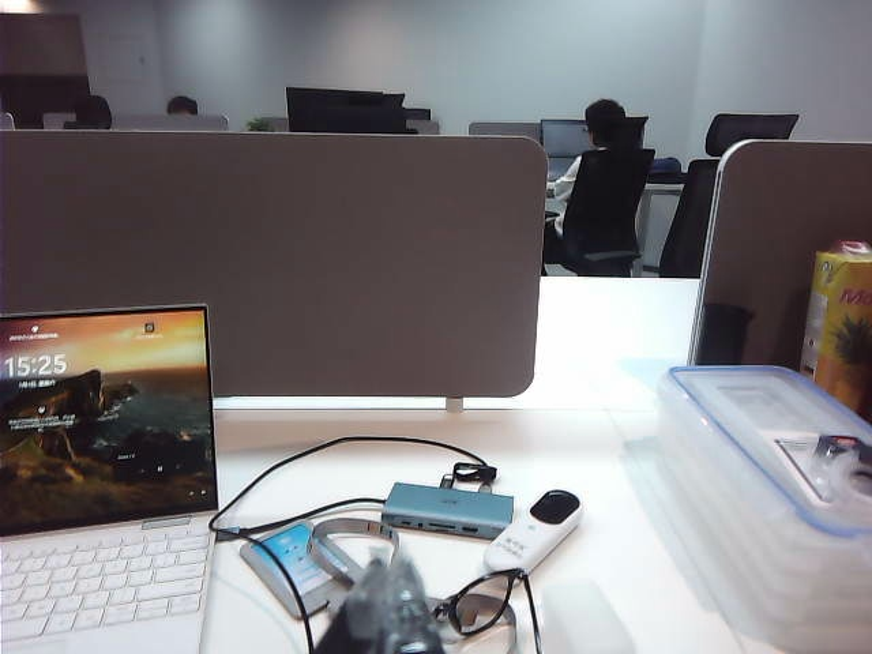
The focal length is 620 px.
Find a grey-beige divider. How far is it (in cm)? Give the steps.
Position in the image: (274, 260)
Edges: (270, 396), (273, 134)
Apparent size = √((273 − 270)² + (396 − 134)²) = 262 px
Actual size ≈ 31.5 cm
Depth = focal length × actual size ÷ apparent size = 620 × 31.5 ÷ 262 = 74.5 cm
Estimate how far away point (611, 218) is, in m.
3.392
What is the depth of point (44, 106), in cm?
466.2
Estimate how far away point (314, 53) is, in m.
4.557
